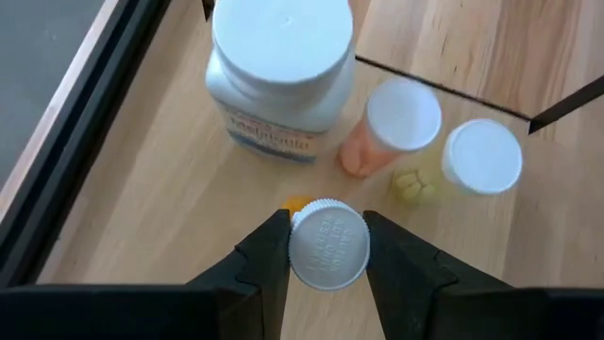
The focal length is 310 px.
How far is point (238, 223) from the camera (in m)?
0.151
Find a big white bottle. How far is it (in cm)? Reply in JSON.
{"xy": [280, 70], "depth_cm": 8.1}
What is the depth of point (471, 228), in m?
0.164
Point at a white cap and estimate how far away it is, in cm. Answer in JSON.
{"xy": [477, 160], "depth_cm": 10.7}
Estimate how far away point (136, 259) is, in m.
0.148
